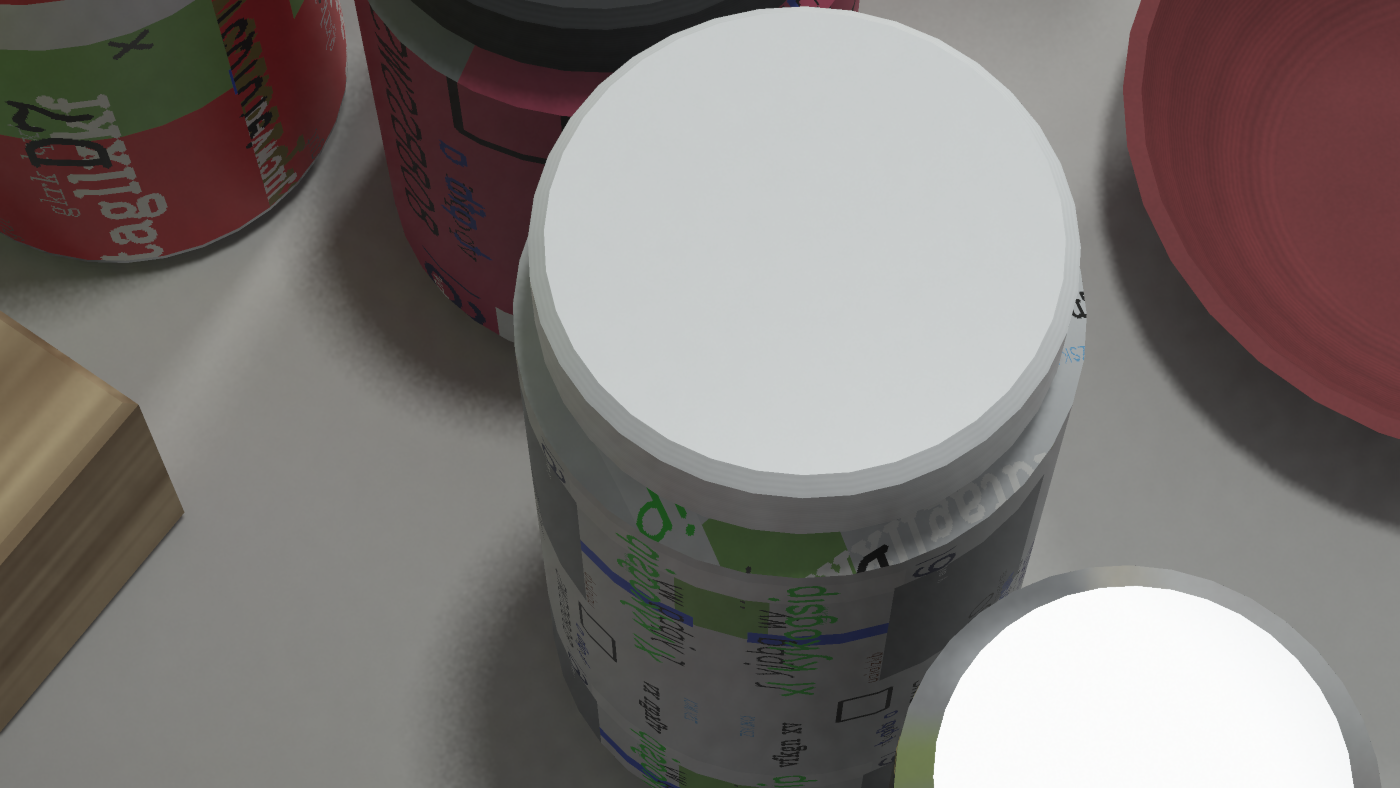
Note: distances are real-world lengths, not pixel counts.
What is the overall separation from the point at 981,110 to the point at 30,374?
0.158m

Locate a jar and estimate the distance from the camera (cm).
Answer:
(789,386), 33.6 cm

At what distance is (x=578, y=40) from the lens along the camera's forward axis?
39.0 cm

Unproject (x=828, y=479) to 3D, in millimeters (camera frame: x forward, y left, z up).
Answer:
(332, -15, -10)

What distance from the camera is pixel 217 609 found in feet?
1.523

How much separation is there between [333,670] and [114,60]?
0.101 metres

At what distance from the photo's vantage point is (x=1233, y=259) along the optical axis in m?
0.477

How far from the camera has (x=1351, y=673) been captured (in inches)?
18.10

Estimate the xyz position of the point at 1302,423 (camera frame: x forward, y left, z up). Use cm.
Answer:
(47.7, -9.8, -0.5)

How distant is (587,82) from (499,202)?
0.037 m

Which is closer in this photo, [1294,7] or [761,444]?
[761,444]

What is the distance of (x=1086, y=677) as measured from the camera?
318 mm

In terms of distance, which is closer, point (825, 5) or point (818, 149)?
point (818, 149)

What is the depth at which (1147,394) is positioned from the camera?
0.480 m

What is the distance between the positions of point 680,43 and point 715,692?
9.0cm

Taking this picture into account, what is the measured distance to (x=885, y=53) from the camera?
1.163ft

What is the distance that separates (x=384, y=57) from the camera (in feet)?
1.380

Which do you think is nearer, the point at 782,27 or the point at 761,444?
the point at 761,444
